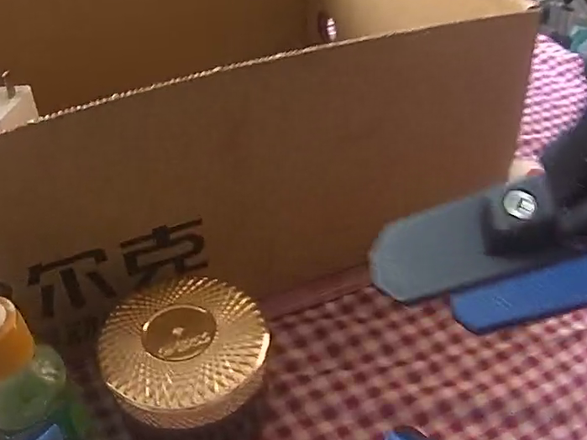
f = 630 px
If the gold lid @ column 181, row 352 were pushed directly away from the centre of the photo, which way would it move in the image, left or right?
Left
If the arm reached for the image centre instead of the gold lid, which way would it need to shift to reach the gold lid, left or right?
Left
